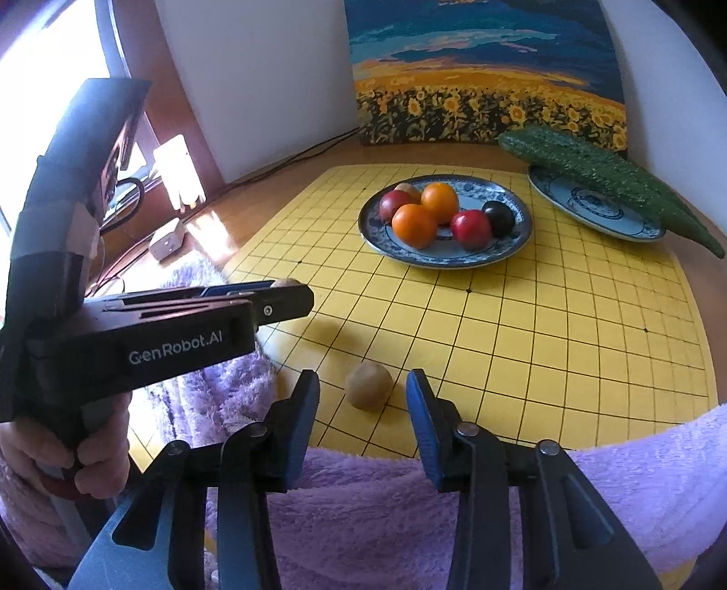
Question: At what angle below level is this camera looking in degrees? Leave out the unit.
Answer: 45

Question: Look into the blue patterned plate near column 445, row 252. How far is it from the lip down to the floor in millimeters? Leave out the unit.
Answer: 11

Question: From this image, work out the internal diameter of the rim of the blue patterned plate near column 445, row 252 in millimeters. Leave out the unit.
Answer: 136

